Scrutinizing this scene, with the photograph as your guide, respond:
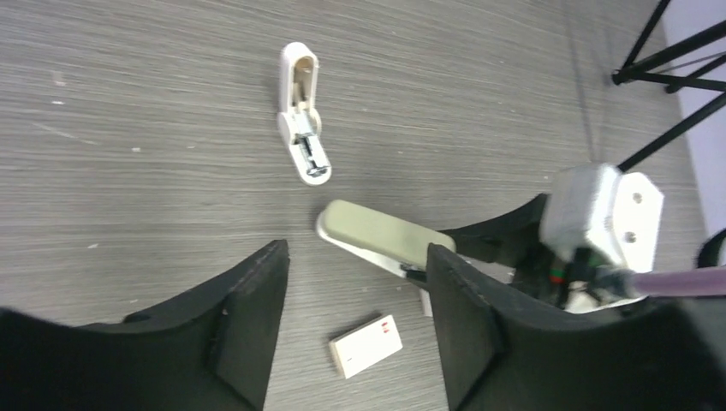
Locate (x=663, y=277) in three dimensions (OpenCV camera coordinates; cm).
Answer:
(11.3, 2.7, 13.8)

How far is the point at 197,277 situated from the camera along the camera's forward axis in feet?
0.889

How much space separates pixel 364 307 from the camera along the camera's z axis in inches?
12.71

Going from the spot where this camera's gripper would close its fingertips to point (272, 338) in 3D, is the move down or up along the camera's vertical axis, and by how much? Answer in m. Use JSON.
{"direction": "down", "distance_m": 0.027}

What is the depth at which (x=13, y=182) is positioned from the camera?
0.235 m

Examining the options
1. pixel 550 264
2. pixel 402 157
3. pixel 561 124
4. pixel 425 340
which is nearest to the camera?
pixel 550 264

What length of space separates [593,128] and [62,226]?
0.607m

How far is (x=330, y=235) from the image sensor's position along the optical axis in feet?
0.952

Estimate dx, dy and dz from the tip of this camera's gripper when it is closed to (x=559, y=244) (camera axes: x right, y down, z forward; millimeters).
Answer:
(92, -1, 16)

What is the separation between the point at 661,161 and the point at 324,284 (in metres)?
0.593

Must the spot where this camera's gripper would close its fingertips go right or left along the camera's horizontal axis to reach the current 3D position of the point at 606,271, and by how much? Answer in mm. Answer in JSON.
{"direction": "right", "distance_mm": 106}

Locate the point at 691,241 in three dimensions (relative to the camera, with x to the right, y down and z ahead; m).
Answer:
(0.519, 0.055, 0.578)

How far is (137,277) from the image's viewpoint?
0.837 ft

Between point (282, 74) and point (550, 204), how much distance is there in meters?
0.203

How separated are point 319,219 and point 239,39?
0.561ft

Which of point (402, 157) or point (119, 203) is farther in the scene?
point (402, 157)

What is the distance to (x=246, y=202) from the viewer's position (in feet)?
0.971

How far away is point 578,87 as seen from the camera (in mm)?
522

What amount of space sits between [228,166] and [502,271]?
0.971 feet

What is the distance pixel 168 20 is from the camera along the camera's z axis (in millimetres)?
296

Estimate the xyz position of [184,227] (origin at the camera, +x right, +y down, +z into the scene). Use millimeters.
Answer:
(-133, 16, 273)

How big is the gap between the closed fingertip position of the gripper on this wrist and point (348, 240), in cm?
14.0

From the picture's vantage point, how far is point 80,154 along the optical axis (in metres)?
0.254

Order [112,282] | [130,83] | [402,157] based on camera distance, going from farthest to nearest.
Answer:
[402,157]
[130,83]
[112,282]

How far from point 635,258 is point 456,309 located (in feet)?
0.323

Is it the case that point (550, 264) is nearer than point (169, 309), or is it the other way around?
point (169, 309)
